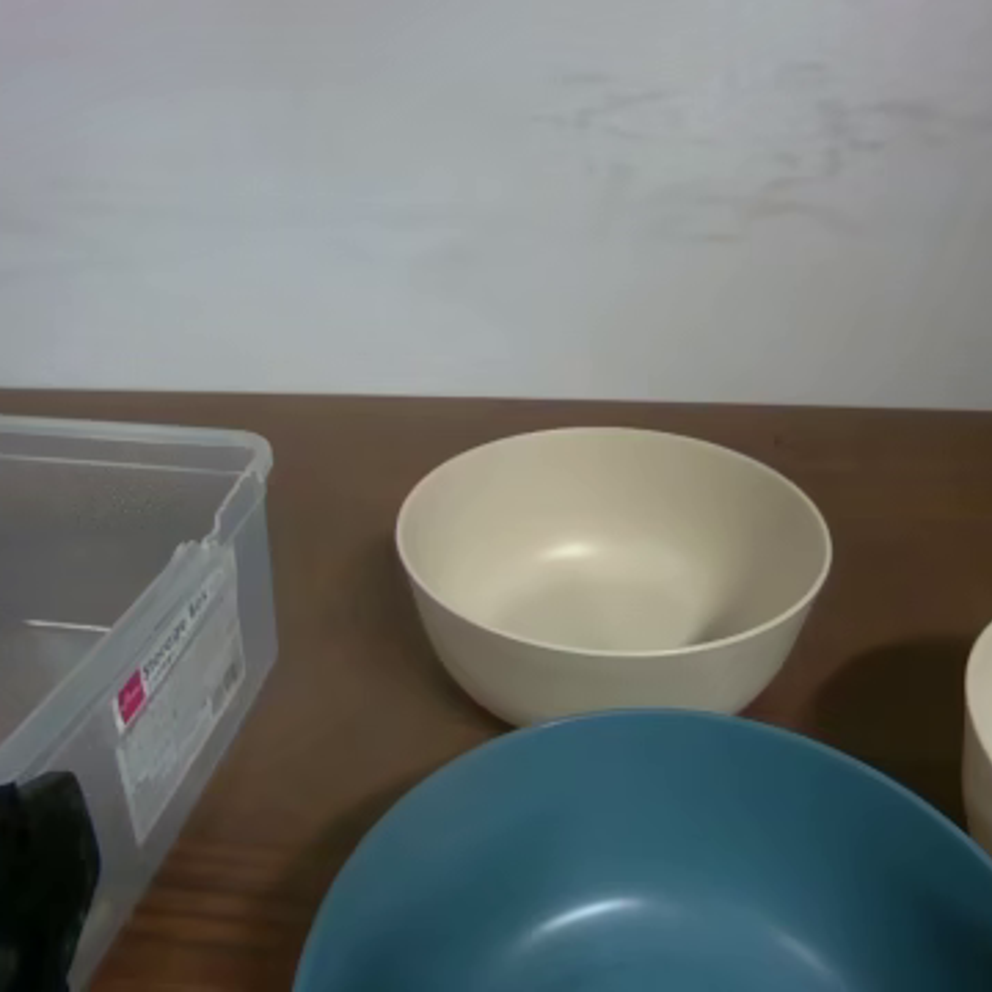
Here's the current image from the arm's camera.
With the camera at the origin and axes x right, y down, z forward, what are the coordinates of the label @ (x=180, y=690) in centimetres?
=> -10.9, 6.3, 28.4
